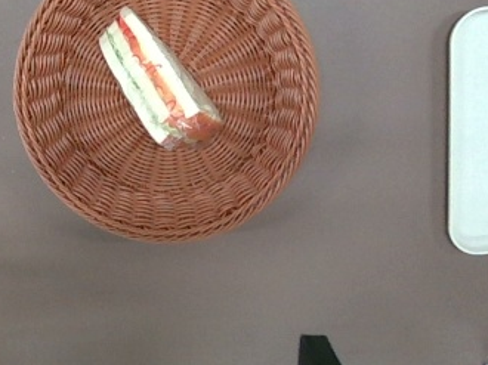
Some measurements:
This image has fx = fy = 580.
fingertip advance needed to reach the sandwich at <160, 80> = 348 millimetres
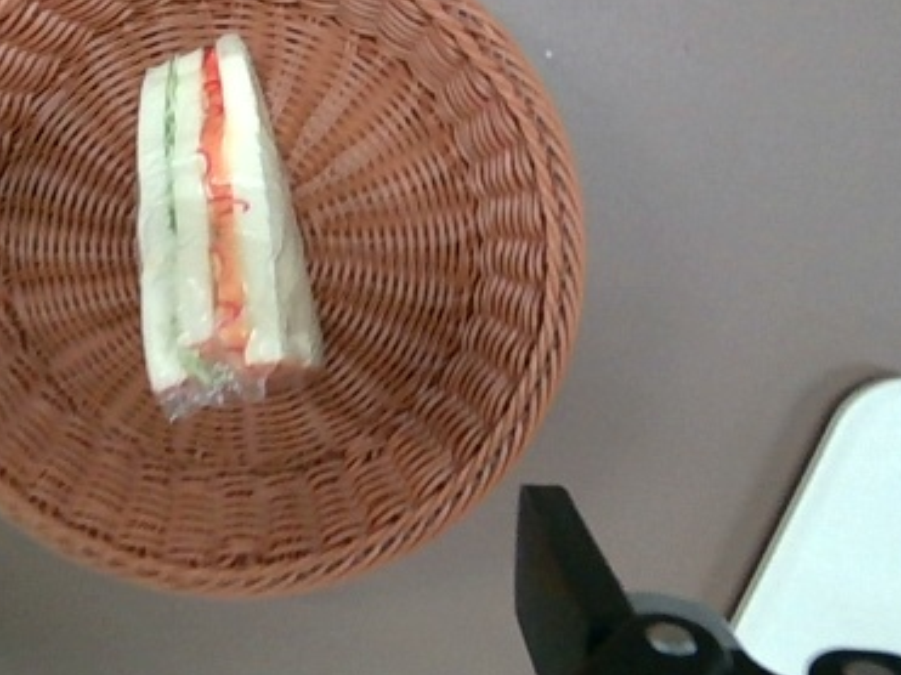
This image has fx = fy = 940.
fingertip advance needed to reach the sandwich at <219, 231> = 173 millimetres
